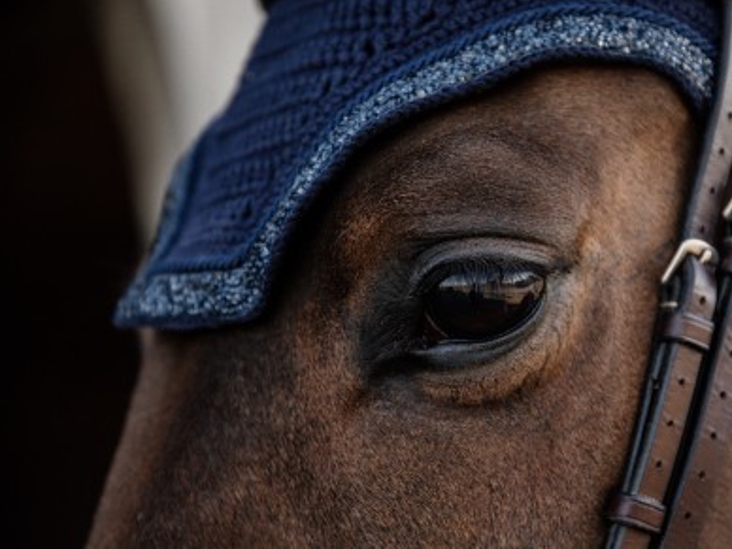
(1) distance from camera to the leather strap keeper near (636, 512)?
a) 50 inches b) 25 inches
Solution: b)
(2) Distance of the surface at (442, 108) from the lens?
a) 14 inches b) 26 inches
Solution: b)
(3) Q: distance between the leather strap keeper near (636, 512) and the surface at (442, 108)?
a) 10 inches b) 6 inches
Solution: b)
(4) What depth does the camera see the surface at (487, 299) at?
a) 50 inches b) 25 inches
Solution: b)
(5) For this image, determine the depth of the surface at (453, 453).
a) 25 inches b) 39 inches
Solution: a)
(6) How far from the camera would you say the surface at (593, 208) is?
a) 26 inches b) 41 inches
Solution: a)
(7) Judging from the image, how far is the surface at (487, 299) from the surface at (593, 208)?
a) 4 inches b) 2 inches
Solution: b)
